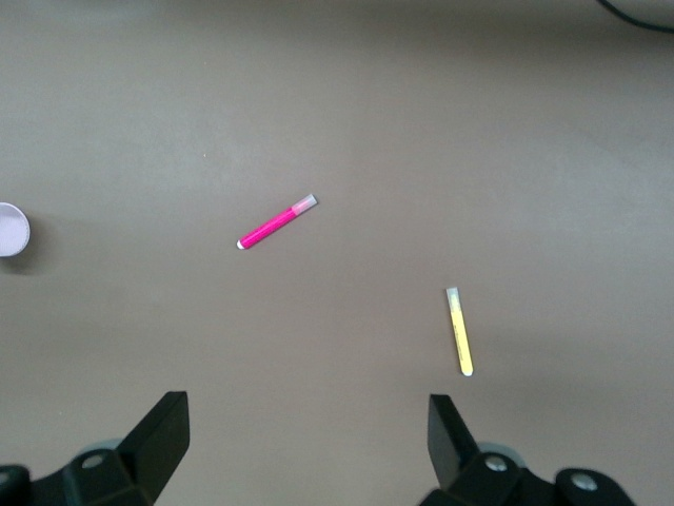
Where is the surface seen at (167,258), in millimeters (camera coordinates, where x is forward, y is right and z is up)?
(621, -262, -6)

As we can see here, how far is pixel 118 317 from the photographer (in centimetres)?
63.1

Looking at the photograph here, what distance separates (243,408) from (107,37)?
59.8 centimetres

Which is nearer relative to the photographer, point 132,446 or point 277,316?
point 132,446

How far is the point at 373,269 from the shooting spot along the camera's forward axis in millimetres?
608

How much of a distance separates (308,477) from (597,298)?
20.24 inches

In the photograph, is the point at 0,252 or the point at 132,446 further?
the point at 0,252

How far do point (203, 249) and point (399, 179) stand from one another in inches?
12.27

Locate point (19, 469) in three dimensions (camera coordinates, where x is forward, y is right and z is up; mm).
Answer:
(102, -80, -54)

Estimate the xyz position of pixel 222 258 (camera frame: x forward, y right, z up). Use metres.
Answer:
(0.617, -0.177, -0.006)

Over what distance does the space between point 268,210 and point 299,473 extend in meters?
0.411

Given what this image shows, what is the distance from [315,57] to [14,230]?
0.523 metres

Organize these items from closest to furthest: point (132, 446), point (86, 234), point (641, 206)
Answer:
point (132, 446) < point (641, 206) < point (86, 234)

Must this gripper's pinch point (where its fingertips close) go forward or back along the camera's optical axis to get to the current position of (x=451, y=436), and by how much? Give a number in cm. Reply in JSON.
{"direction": "back", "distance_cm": 4.5}

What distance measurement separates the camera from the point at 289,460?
0.631 metres

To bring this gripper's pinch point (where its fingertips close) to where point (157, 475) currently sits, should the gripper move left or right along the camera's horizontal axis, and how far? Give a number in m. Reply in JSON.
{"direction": "left", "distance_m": 0.045}

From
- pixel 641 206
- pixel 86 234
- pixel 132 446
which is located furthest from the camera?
pixel 86 234

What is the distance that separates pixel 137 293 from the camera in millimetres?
627

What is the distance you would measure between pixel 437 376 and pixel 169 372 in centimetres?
41.4

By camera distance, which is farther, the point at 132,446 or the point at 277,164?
the point at 277,164

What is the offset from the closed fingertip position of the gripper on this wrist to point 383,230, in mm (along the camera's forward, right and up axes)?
(439, 76, 96)

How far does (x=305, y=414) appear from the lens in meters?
0.626

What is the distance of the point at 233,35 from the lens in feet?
1.955

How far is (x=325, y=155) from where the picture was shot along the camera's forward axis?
600 mm

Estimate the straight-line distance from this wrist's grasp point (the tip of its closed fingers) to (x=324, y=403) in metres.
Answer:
0.489

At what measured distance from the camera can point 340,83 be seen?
59.3 centimetres

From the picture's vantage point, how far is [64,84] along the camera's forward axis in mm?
612
